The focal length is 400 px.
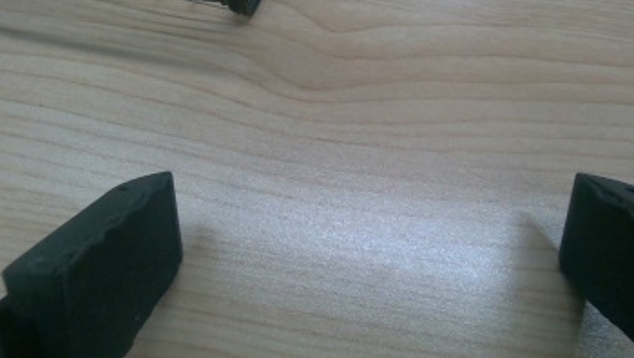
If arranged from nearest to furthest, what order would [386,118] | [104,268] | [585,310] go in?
[104,268], [585,310], [386,118]

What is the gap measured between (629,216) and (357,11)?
100 millimetres

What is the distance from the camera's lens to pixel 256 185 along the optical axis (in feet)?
0.347

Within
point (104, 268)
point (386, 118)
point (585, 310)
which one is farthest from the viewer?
point (386, 118)

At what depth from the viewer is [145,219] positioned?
7.3 cm

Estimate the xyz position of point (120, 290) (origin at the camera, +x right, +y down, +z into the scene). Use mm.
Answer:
(-32, 18, 66)

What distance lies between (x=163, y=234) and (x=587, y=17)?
0.477 ft

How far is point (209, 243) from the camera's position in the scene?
0.328 ft

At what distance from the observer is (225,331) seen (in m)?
0.092

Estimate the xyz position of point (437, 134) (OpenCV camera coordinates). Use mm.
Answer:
(34, -13, 110)

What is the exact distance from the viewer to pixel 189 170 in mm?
108

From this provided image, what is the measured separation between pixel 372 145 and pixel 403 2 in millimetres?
58

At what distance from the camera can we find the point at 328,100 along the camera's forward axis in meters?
0.116

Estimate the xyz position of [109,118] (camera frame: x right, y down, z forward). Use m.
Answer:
(-0.061, -0.018, 0.117)

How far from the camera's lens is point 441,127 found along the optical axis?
0.364 feet

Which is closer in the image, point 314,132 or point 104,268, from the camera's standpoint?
point 104,268

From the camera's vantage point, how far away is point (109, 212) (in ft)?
0.223

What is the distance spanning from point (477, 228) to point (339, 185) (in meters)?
0.037

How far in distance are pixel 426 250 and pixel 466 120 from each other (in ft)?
0.135

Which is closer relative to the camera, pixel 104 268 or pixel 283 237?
pixel 104 268

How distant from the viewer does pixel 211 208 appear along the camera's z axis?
10.4 cm

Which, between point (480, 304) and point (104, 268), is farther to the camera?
point (480, 304)
